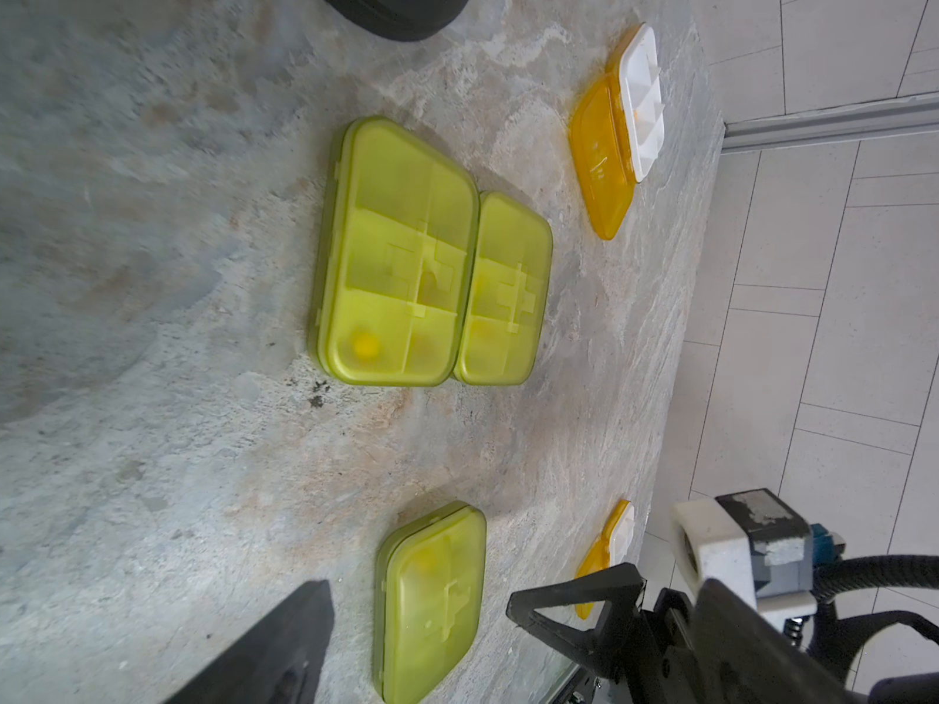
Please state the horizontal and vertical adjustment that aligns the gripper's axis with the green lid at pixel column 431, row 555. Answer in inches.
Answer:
The gripper should go 1.7 in to the left and 3.7 in down.
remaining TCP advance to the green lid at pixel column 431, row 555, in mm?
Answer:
The green lid at pixel column 431, row 555: 87 mm.
